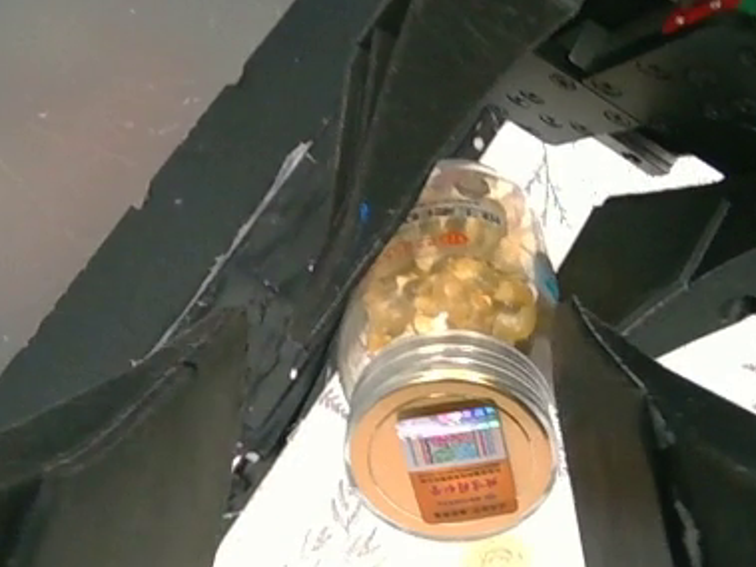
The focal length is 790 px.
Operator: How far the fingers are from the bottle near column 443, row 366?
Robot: Close to 0.015m.
